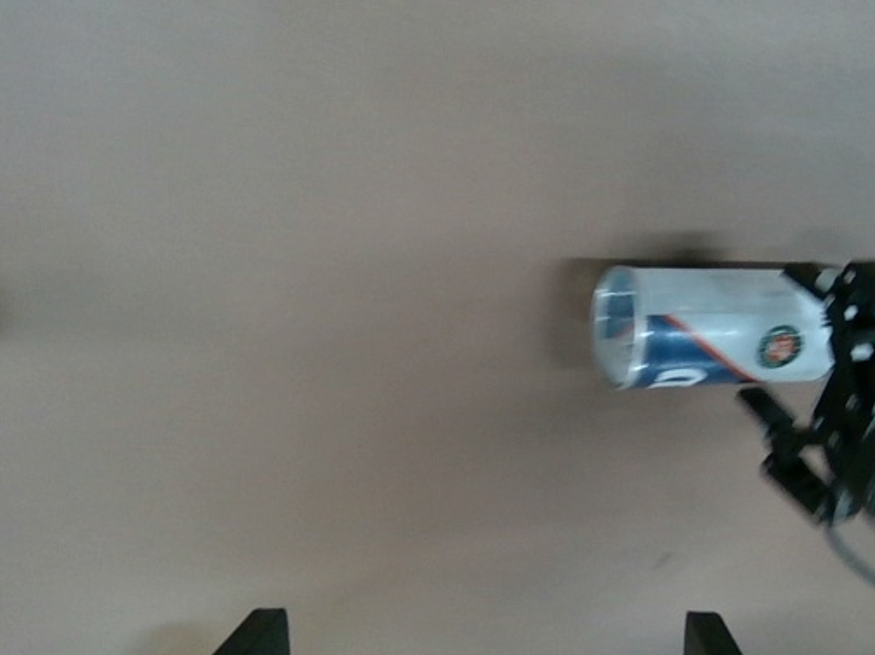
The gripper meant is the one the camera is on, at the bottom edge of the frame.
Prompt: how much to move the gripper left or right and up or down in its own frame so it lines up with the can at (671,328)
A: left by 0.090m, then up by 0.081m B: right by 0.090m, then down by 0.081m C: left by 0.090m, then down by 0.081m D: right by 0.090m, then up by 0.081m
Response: D

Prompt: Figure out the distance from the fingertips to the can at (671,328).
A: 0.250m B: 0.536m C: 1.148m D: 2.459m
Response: A

